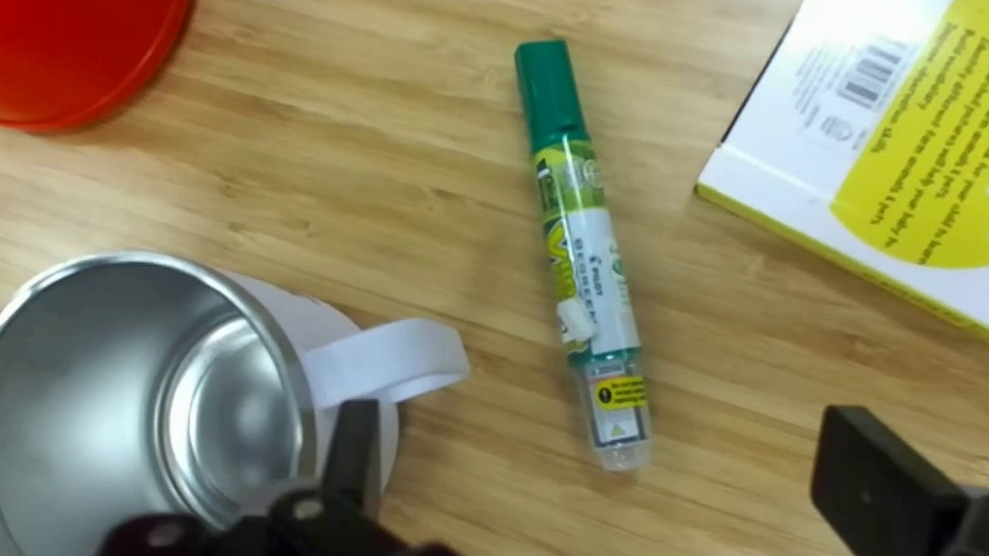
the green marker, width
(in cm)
Around 2.0 centimeters, I'd say.

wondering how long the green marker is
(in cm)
around 13.6 centimeters

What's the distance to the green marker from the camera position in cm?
I'd say 23.8 centimeters.

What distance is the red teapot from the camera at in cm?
The red teapot sits about 24.0 centimeters away.

